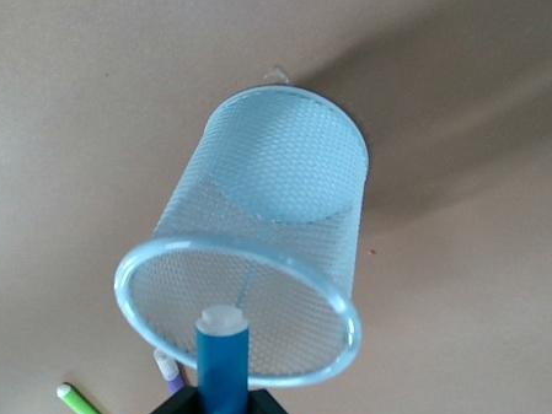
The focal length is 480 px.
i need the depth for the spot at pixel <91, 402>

0.54 m

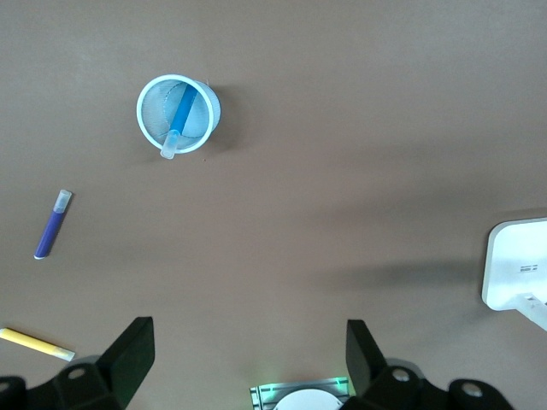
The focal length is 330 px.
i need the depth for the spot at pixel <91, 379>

0.10 m

